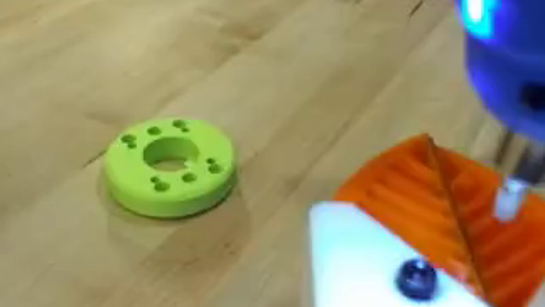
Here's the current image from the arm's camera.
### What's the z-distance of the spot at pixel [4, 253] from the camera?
About 37 cm.

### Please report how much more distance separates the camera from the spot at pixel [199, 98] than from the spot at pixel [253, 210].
Around 10 cm, I think.

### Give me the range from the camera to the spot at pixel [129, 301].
The camera is 35 cm from the spot at pixel [129, 301].

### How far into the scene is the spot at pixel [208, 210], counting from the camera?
41 cm, roughly.

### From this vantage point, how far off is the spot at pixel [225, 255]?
That's 38 cm.

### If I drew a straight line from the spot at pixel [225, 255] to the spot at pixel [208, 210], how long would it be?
Somewhere around 4 cm.

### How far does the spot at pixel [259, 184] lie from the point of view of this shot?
Maybe 43 cm.

